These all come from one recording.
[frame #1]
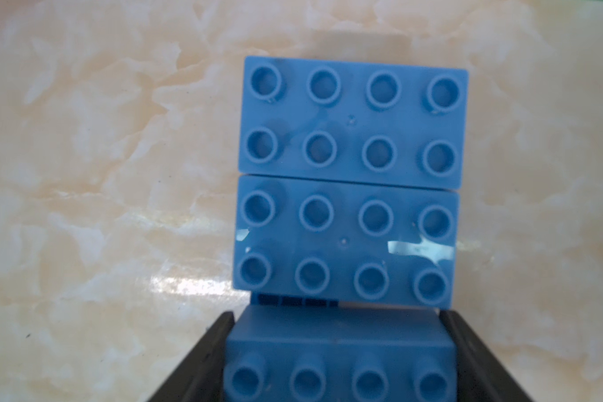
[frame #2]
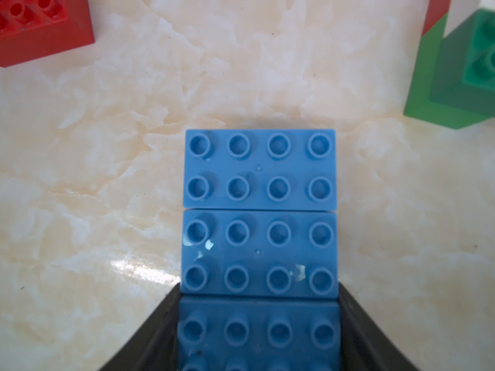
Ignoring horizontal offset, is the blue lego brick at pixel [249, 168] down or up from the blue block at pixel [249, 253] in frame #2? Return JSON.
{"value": "up"}

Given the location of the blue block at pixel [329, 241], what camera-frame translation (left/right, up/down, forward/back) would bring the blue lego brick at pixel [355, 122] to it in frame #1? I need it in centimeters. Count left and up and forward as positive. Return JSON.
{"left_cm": 0.7, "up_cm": -3.1, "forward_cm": 0.0}

